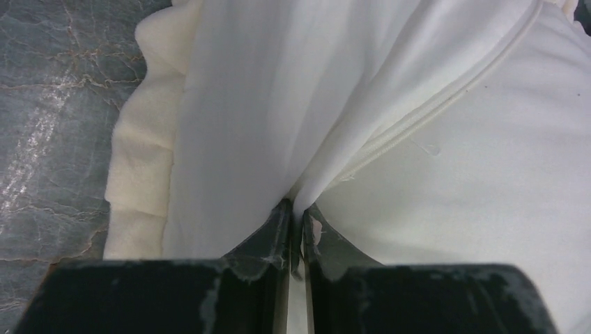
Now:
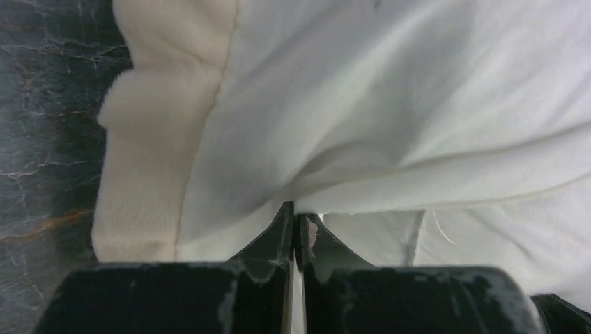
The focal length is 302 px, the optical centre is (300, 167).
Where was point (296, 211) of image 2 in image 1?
on the gripper
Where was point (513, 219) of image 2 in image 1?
hidden
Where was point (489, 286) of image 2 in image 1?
on the gripper
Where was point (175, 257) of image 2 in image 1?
hidden
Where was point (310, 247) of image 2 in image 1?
on the gripper
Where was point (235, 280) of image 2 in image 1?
on the gripper
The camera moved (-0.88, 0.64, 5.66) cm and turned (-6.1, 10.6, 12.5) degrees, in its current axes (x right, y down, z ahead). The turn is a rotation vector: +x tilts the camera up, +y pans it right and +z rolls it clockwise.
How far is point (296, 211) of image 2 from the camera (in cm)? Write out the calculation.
In image 1: it moves with the camera, so can't triangulate
Depth ~ 12.3 cm
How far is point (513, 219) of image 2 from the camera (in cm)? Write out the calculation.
In image 1: hidden, so can't triangulate
Depth ~ 17.2 cm
